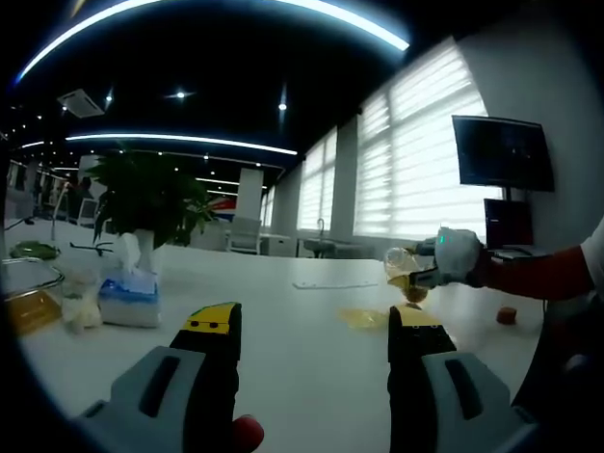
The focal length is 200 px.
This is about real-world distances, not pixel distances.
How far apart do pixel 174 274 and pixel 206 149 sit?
15.765 ft

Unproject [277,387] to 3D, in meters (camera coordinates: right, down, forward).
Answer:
(-0.027, 0.171, 0.165)

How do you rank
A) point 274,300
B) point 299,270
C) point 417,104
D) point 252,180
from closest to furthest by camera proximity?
1. point 274,300
2. point 299,270
3. point 417,104
4. point 252,180

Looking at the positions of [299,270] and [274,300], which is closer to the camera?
[274,300]

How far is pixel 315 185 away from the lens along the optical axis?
377.6cm

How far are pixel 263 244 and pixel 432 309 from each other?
3029 mm

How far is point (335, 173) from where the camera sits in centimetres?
293.7

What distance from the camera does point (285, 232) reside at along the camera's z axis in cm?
518.0

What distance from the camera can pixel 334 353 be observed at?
246mm

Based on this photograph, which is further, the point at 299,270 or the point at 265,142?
the point at 265,142

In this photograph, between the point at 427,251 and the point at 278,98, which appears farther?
the point at 278,98

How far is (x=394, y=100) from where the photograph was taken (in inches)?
70.19

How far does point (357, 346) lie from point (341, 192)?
259.9 cm

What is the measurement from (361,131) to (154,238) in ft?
8.615

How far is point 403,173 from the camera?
168.6cm

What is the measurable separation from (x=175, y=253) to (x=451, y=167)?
1.829 meters

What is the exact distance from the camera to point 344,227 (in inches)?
100.31

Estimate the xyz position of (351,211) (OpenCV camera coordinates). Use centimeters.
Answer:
(60.2, -18.2, 244.9)

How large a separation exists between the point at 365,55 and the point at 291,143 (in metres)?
2.575

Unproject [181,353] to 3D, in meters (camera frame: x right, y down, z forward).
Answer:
(-0.046, 0.049, 0.057)

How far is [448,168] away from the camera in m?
1.206

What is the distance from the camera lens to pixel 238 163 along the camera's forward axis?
17.668ft

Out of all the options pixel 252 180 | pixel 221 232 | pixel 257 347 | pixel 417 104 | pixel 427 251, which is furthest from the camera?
pixel 252 180
